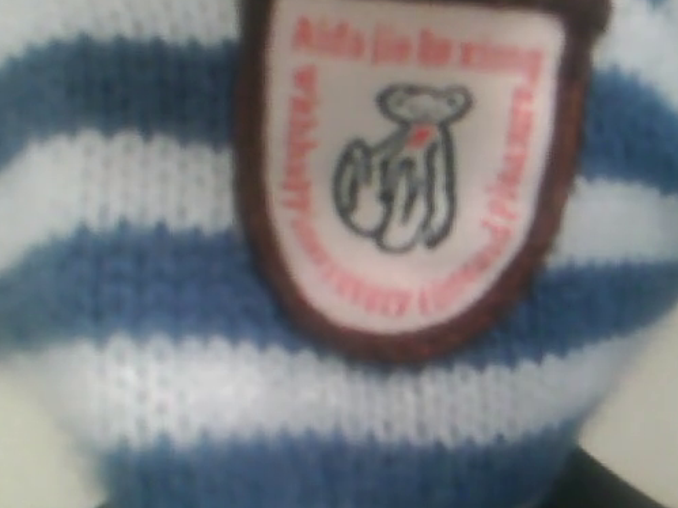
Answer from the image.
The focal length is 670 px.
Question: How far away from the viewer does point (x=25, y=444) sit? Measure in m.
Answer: Approximately 0.256 m.

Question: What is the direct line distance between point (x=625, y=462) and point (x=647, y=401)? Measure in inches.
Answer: Approximately 0.9 in.

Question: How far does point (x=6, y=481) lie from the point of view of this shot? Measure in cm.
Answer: Approximately 26.3 cm.

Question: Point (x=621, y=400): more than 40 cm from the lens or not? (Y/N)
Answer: N.

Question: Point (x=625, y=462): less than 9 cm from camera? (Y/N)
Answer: N.

